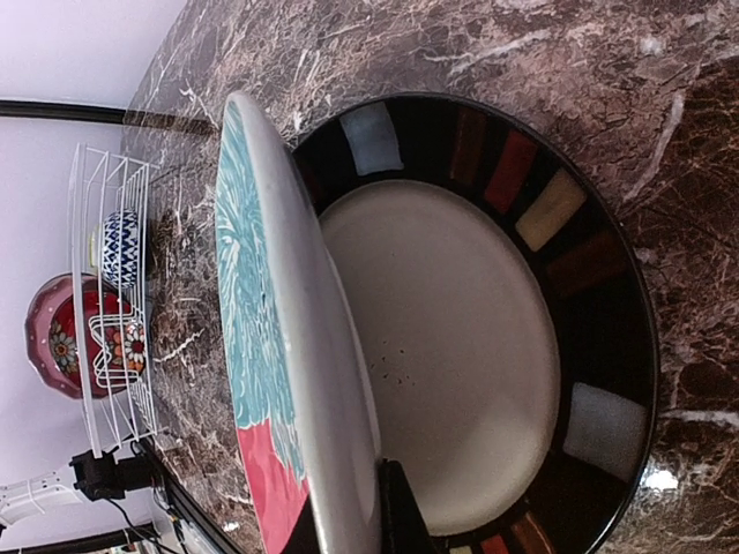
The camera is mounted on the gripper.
Distance of the surface at (134, 480) from the lens? (in cm)

56.3 centimeters.

Distance of the surface at (663, 204) from the lens? (in cm)

9.6 centimeters.

Distance of the surface at (475, 448) from the lens? (in cm)

13.5 centimeters.

